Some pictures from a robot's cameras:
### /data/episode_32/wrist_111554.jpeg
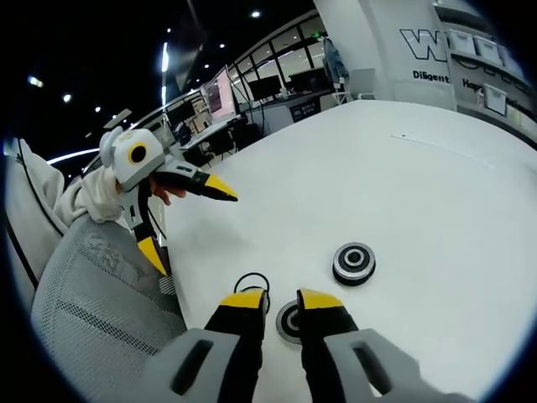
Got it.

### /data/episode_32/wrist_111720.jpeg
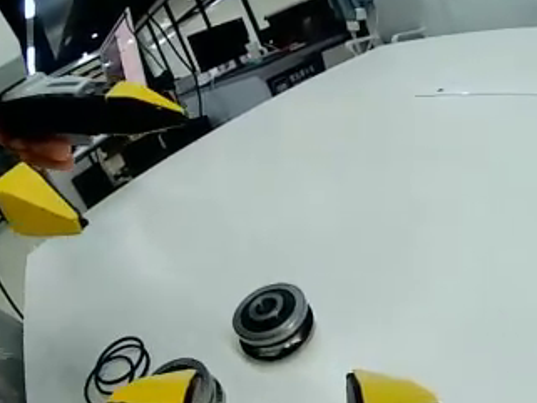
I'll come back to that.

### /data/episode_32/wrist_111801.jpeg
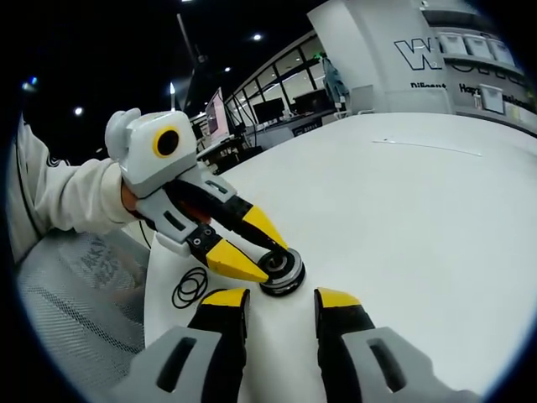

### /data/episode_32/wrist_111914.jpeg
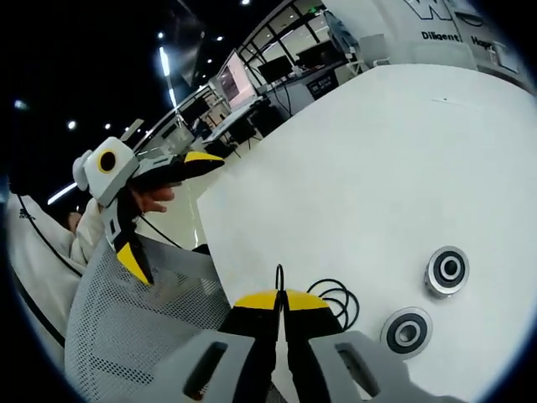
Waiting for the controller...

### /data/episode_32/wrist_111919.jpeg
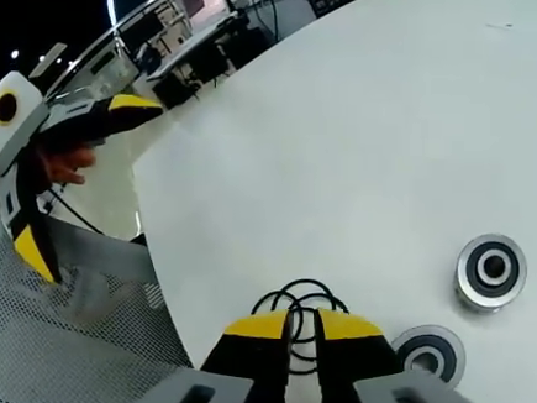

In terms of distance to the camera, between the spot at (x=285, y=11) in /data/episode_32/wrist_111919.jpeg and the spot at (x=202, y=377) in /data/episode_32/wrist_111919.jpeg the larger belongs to the spot at (x=285, y=11) in /data/episode_32/wrist_111919.jpeg.
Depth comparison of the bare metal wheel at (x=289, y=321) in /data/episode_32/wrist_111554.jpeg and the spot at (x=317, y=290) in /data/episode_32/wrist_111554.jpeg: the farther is the spot at (x=317, y=290) in /data/episode_32/wrist_111554.jpeg.
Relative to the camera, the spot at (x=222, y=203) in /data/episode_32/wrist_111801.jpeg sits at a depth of 15.6 cm.
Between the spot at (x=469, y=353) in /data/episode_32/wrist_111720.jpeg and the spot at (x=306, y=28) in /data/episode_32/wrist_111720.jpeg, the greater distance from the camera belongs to the spot at (x=306, y=28) in /data/episode_32/wrist_111720.jpeg.
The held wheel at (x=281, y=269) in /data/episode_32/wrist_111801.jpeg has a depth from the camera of 13.5 cm.
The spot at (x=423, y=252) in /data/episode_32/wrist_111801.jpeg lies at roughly 10.8 cm from the camera.
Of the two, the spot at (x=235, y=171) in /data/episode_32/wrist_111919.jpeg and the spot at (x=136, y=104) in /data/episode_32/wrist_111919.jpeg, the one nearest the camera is the spot at (x=136, y=104) in /data/episode_32/wrist_111919.jpeg.
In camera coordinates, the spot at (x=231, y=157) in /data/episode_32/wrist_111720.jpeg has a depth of 52.0 cm.
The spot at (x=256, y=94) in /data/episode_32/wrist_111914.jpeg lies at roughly 57.1 cm from the camera.
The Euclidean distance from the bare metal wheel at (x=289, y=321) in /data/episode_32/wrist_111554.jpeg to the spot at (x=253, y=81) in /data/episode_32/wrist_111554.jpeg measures 286.8 cm.
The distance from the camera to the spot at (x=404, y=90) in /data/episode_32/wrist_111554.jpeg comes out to 67.0 cm.
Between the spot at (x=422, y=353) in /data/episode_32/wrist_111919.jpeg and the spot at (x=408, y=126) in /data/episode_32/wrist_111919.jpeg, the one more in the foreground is the spot at (x=422, y=353) in /data/episode_32/wrist_111919.jpeg.
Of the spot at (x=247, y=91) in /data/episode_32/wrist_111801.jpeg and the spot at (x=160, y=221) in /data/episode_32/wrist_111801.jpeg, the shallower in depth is the spot at (x=160, y=221) in /data/episode_32/wrist_111801.jpeg.
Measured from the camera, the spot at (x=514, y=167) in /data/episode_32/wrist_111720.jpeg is 22.3 cm away.
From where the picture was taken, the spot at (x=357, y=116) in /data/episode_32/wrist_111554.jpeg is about 56.7 cm away.
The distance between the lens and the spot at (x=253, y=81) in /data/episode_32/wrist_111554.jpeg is 218.3 cm.
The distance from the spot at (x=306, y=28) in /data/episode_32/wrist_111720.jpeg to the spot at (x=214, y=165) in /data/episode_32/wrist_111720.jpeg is 228.0 cm.
